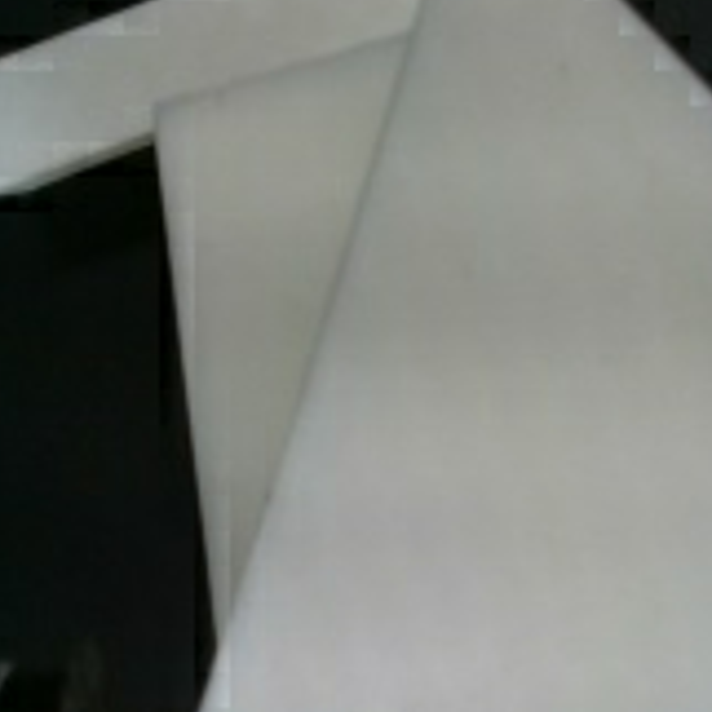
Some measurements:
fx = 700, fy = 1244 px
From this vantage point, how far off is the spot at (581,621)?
About 7.4 centimeters

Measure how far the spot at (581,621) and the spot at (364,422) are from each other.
About 2.7 centimeters

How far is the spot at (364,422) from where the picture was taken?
About 7.8 centimeters

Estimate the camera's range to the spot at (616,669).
About 7.3 centimeters

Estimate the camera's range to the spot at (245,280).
About 10.2 centimeters

